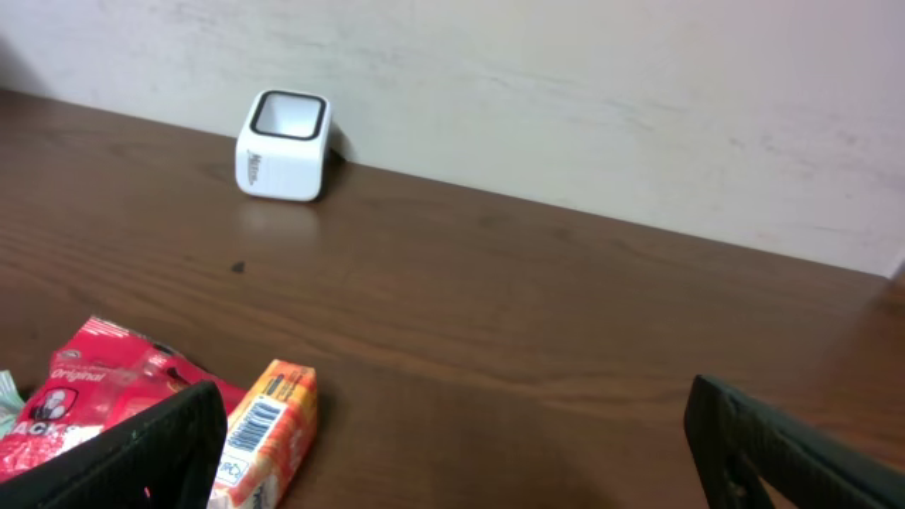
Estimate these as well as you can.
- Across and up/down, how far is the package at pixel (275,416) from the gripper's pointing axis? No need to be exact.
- left by 8cm / down by 9cm
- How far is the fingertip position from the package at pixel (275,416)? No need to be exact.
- ~15cm
